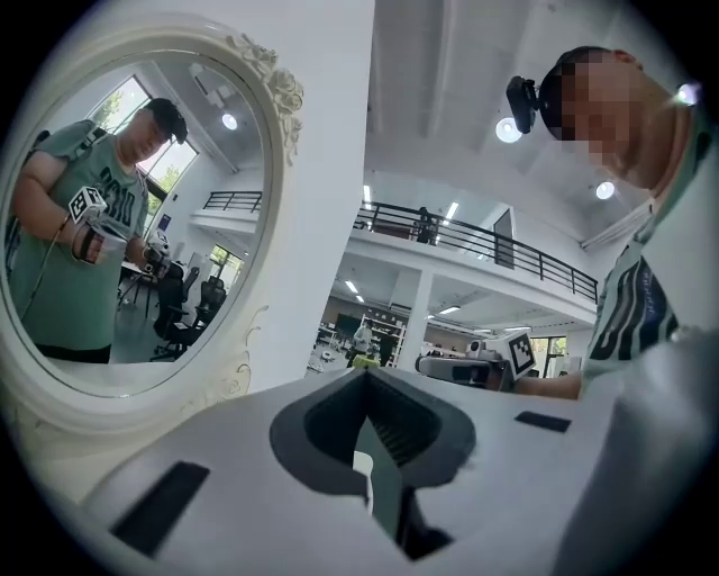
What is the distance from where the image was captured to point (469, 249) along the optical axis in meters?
3.05

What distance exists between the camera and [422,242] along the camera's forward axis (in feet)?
10.29

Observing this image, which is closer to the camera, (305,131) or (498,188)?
(305,131)

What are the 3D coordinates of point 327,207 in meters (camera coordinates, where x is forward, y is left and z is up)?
(0.616, 0.134, 0.302)

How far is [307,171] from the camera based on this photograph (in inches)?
15.95

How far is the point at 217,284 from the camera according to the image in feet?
8.60

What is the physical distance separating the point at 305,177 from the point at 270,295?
1.094 feet

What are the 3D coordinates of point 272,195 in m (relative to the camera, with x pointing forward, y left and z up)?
(0.347, 0.212, 0.214)

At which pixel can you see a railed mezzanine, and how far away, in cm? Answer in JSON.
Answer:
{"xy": [483, 242], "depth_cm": 309.9}

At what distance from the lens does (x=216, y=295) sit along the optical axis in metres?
2.56

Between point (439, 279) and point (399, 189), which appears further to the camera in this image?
point (399, 189)

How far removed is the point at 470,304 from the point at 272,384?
4230mm

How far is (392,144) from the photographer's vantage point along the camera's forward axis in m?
3.47

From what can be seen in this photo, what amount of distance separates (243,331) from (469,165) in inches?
198.32

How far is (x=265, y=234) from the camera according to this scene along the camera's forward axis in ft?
1.20

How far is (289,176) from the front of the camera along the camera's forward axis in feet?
1.13

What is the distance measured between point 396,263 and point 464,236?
67.13 inches

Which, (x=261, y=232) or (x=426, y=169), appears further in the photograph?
(x=426, y=169)
